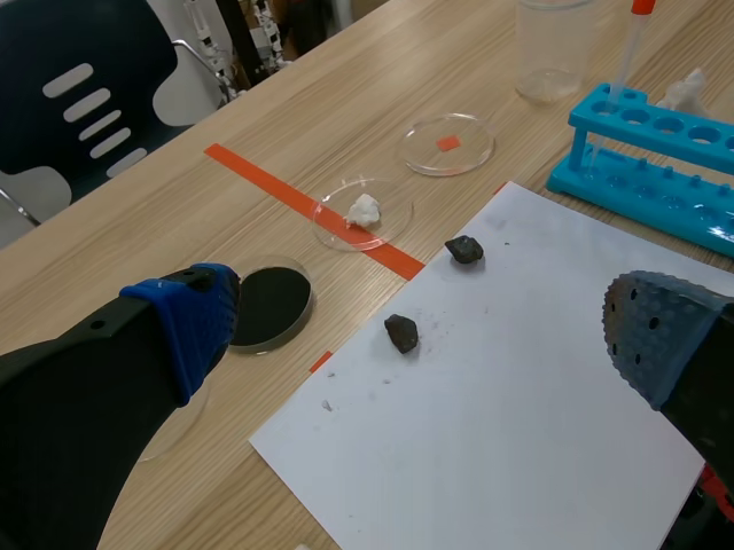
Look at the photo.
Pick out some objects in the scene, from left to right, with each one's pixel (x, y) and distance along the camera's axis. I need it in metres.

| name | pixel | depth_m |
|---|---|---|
| black chair | [82, 78] | 0.922 |
| clear petri dish | [182, 419] | 0.313 |
| clear petri dish | [276, 293] | 0.364 |
| clear petri dish | [330, 228] | 0.403 |
| white lump | [365, 211] | 0.389 |
| dark rock | [403, 331] | 0.304 |
| clear petri dish | [447, 144] | 0.443 |
| dark rock | [466, 250] | 0.338 |
| white paper sheet | [485, 406] | 0.280 |
| clear plastic cup | [554, 38] | 0.416 |
| white lump | [681, 96] | 0.400 |
| blue test tube rack | [696, 210] | 0.328 |

